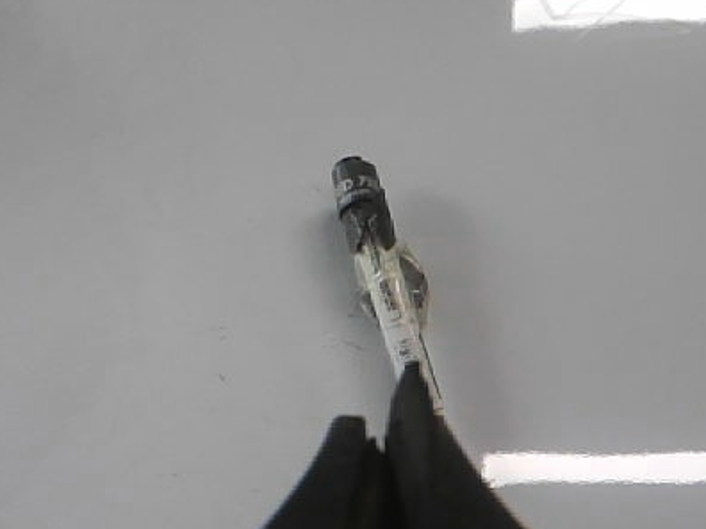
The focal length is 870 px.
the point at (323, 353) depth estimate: 37.1 centimeters
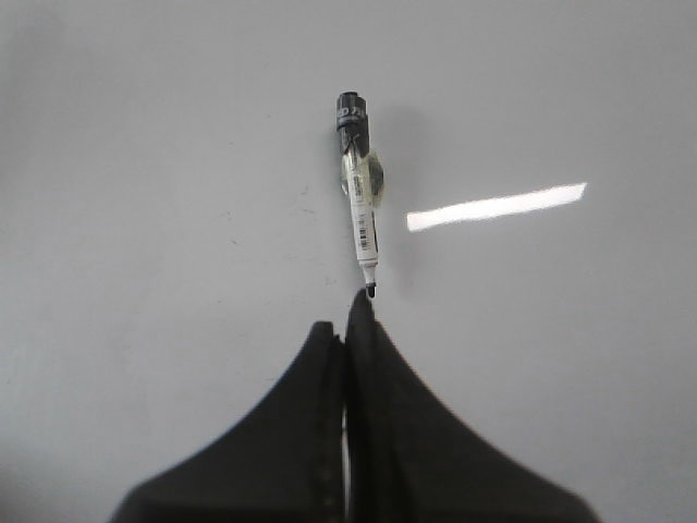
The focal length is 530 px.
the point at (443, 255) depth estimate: 37.2 centimeters
